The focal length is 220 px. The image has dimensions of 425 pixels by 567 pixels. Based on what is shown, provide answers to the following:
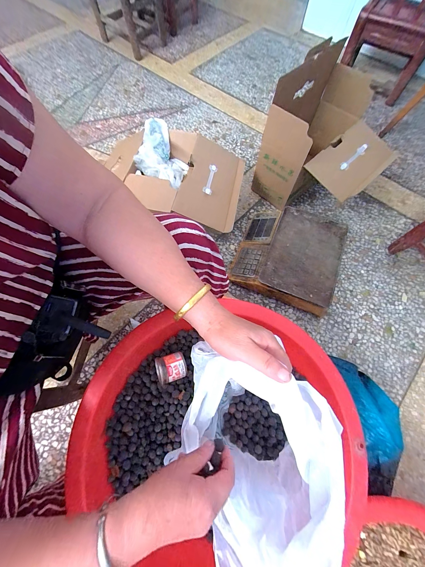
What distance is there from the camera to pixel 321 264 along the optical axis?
2.384ft

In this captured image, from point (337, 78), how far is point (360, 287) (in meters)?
0.742

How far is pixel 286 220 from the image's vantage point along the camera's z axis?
0.807 meters

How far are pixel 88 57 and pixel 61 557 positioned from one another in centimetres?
232.2

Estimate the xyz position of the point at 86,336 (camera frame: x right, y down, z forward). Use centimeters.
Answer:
(-26.5, 11.1, 45.6)

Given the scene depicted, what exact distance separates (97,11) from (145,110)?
972 millimetres

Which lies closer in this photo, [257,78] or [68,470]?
[68,470]

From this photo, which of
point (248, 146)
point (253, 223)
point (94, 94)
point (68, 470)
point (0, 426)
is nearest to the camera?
point (0, 426)

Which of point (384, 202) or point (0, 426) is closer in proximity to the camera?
point (0, 426)

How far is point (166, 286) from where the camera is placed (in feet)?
0.856

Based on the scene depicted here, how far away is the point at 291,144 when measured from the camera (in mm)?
701

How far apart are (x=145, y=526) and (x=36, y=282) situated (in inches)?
11.79

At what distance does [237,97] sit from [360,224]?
1.042 metres

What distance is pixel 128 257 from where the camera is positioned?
0.265m

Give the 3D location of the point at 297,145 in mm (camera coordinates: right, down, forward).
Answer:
(270, -441, 690)

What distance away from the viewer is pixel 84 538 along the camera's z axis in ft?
0.643

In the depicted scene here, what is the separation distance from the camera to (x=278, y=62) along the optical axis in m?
1.386

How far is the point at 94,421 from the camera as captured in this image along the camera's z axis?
384 millimetres

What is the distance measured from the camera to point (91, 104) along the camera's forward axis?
125.1cm

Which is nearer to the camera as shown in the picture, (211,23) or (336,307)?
(336,307)

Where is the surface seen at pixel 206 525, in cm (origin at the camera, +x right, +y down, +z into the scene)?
(-0.6, 23.9, 21.4)

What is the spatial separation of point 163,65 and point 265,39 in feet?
2.336

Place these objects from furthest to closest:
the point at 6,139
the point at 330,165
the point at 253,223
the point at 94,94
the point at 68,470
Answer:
the point at 94,94 > the point at 253,223 > the point at 330,165 > the point at 68,470 > the point at 6,139
